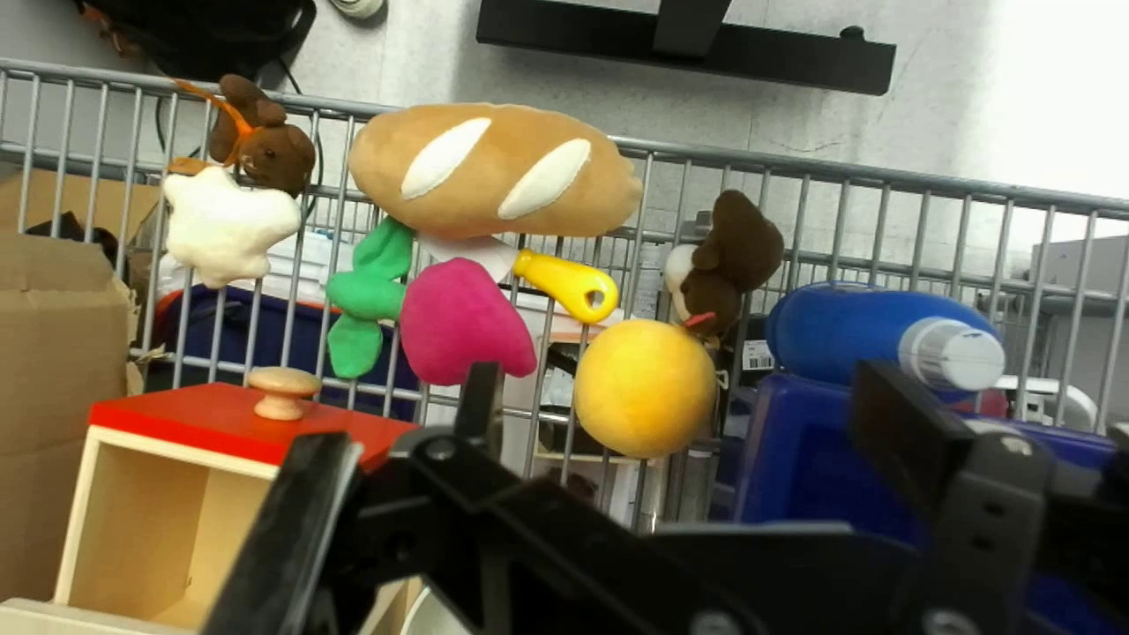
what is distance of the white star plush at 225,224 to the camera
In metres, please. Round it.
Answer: Roughly 0.32 metres from the viewpoint.
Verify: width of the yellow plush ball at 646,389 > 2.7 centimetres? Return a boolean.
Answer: True
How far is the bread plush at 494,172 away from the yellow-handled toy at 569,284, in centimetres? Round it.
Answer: Looks like 7 centimetres.
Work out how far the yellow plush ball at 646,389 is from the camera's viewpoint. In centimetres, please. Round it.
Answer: I'd say 29 centimetres.
